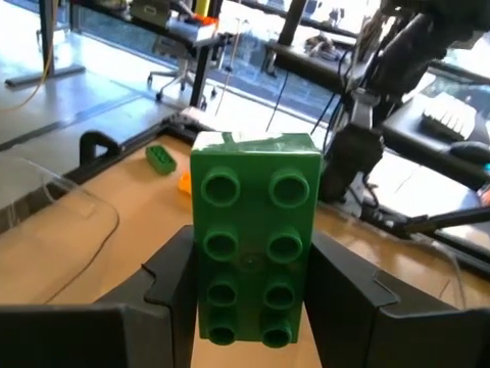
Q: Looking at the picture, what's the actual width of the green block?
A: ~31 millimeters.
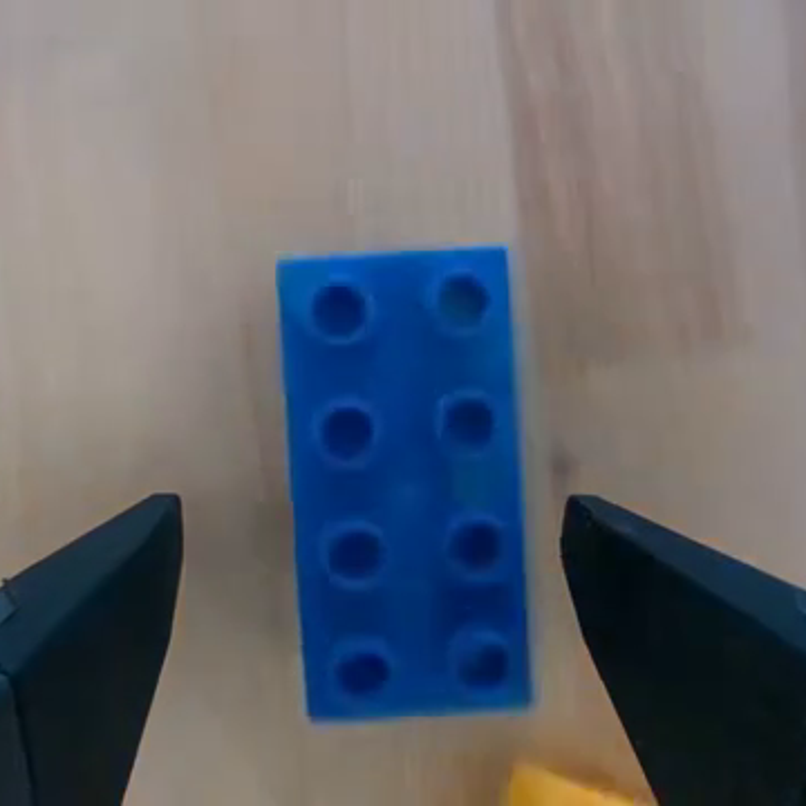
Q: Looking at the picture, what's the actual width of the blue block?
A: ~32 millimeters.
